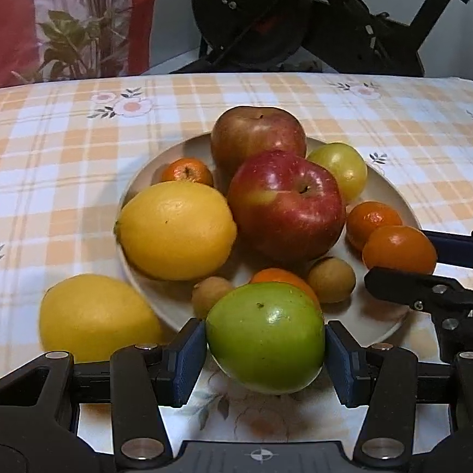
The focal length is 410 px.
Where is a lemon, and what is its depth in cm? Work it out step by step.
Location: (175, 230)
Opposite edges: (124, 251), (230, 211)
Apparent size = sqrt((230 - 124)**2 + (251 - 211)**2) = 113 px
Actual size ~ 6.1 cm
Depth = focal length * actual size / apparent size = 410 * 6.1 / 113 = 22.1 cm
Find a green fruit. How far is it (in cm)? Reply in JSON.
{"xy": [266, 331], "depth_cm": 13.1}
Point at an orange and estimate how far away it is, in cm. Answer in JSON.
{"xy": [394, 247], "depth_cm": 21.7}
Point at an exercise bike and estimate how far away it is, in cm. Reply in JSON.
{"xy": [257, 11], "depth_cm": 121.0}
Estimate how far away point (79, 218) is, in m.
0.263
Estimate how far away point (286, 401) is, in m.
0.199
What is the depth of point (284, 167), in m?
0.222
